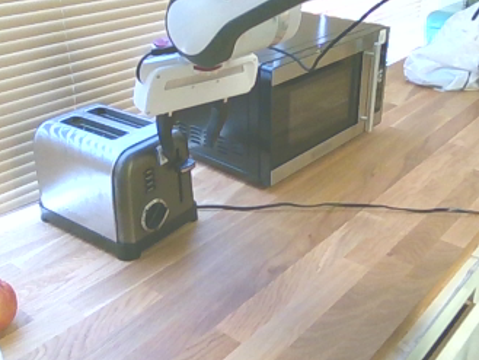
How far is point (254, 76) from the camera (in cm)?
91.0
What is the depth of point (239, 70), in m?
0.89
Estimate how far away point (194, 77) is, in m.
0.84
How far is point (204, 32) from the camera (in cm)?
64.3
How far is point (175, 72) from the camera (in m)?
0.81
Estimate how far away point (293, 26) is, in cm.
73.2
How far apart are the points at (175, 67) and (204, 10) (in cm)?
18.1
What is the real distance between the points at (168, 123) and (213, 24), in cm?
26.0
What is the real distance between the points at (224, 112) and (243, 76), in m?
0.07
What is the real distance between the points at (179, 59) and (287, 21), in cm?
17.7
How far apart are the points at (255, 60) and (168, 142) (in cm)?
18.0
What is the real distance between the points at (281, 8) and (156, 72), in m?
0.26
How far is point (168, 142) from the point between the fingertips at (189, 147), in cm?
6.2
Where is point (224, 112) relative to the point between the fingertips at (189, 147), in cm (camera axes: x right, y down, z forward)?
5.7, -5.5, -1.3
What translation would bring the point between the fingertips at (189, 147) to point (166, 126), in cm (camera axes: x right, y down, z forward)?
-2.6, -2.8, -7.7
